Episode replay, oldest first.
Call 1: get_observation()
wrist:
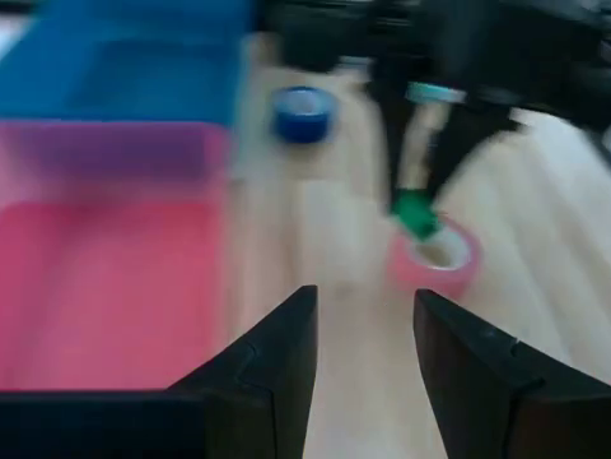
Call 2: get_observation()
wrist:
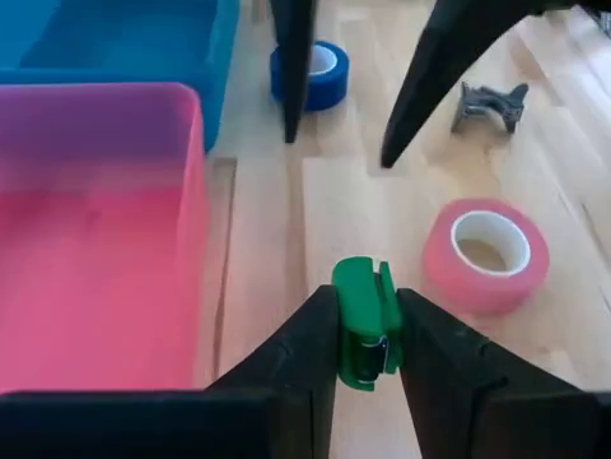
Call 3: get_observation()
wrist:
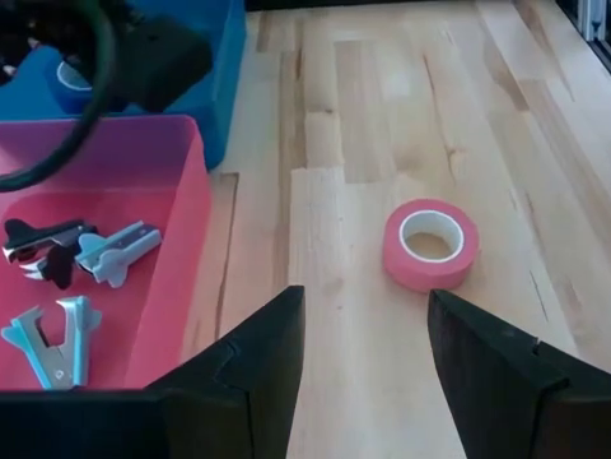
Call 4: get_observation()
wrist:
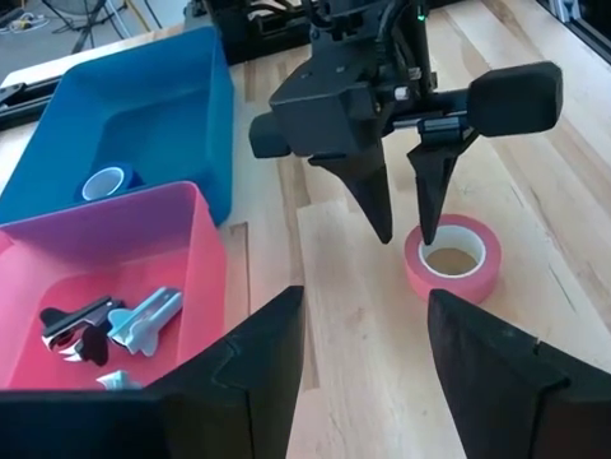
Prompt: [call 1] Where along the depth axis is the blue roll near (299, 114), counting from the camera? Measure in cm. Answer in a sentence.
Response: It's roughly 37.7 cm from the lens.

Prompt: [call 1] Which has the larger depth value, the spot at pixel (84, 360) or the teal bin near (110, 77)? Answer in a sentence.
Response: It's the teal bin near (110, 77).

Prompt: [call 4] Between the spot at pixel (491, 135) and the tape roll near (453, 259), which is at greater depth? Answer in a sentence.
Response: I think the tape roll near (453, 259).

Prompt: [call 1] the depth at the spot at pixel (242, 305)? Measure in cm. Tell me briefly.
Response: 27.7 cm, roughly.

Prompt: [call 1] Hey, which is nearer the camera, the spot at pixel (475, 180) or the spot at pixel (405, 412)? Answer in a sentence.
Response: The spot at pixel (405, 412) is nearer the lens.

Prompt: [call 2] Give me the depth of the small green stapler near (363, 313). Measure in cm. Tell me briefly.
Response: Looks like 9.8 cm.

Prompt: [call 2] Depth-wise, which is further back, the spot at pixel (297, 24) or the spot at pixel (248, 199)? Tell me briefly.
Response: The spot at pixel (248, 199).

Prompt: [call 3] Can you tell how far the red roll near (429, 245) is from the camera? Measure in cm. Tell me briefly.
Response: Roughly 28.9 cm from the viewpoint.

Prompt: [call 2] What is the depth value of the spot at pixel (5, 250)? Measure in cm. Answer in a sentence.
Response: The depth is 23.5 cm.

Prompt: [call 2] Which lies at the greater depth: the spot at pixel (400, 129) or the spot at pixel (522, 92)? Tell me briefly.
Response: the spot at pixel (522, 92)

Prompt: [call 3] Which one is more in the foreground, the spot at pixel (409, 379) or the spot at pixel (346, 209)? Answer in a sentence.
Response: The closer one is the spot at pixel (409, 379).

